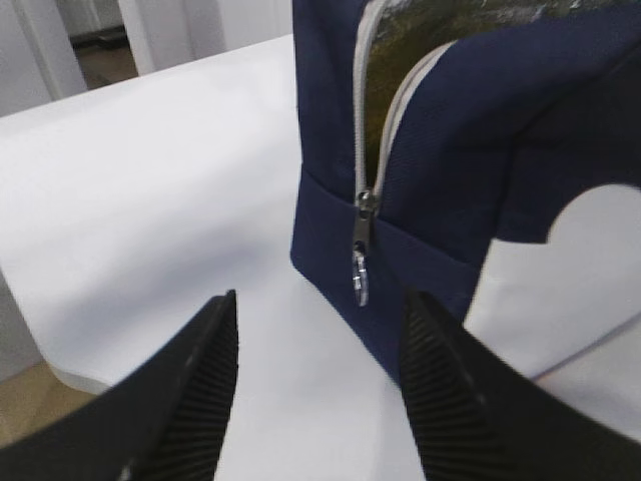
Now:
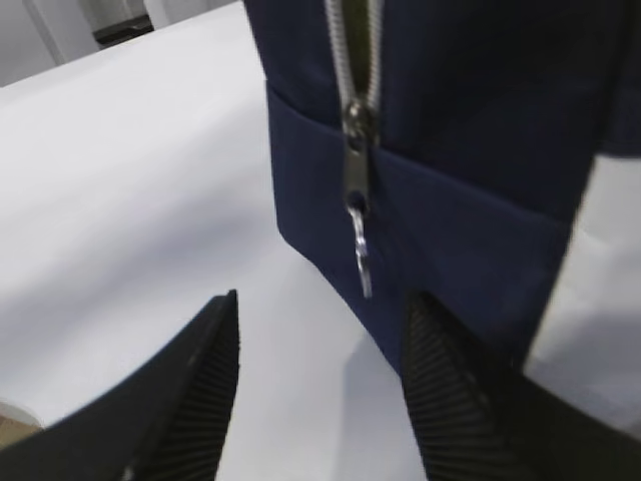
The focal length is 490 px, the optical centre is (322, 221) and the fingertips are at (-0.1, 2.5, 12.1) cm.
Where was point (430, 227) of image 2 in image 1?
[401, 266]
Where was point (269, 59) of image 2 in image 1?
[309, 152]
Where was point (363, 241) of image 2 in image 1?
[364, 271]
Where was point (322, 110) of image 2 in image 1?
[342, 191]
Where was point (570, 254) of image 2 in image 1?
[479, 285]
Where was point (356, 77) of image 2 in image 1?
[368, 177]
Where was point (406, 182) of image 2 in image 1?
[389, 239]
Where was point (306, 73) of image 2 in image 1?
[335, 169]
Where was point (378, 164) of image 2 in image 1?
[375, 227]
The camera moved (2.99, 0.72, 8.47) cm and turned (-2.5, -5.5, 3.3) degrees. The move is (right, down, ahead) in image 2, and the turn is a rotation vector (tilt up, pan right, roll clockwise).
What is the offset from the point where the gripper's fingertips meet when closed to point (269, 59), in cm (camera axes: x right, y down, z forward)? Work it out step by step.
Same point in image 1: (309, 152)
Lens distortion: small
With the camera's turn undone = (309, 152) rotated by (2.5, 5.5, -3.3) degrees = (352, 129)
Disparity in x = 352 − 269 = 83 px
Pixels from centre = 352 − 322 = 30 px
Depth = (focal length × move right − pixels from centre × move ahead) / disparity = (490 × 2.99 − 30 × 8.47) / 83 = (1465.1 − 254.1) / 83 = 1211 / 83 = 14.6 cm
Right of the camera = (x − centre x) × depth / focal length = (269 − 322) × 14.6 / 490 = -1.6 cm
Down from the camera = (y − centre y) × depth / focal length = (59 − 221) × 14.6 / 490 = -4.8 cm
Offset = (right, down, depth) − fingertips = (-1.6, -4.8, 14.6) − (-0.1, 2.5, 12.1) = (-1.5, -7.3, 2.5) cm
Between the fingers? no
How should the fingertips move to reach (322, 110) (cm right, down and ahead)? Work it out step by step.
Same point in image 1: (342, 191)
Lens distortion: small
With the camera's turn undone = (342, 191) rotated by (2.5, 5.5, -3.3) degrees = (387, 167)
Disparity in x = 387 − 322 = 65 px
Pixels from centre = 387 − 322 = 65 px
Depth = (focal length × move right − pixels from centre × move ahead) / disparity = (490 × 2.99 − 65 × 8.47) / 65 = (1465.1 − 550.55) / 65 = 914.55 / 65 = 14.1 cm
Right of the camera = (x − centre x) × depth / focal length = (322 − 322) × 14.1 / 490 = 0.0 cm
Down from the camera = (y − centre y) × depth / focal length = (110 − 221) × 14.1 / 490 = -3.2 cm
Offset = (right, down, depth) − fingertips = (0.0, -3.2, 14.1) − (-0.1, 2.5, 12.1) = (0.1, -5.7, 2.0) cm
Between the fingers? no
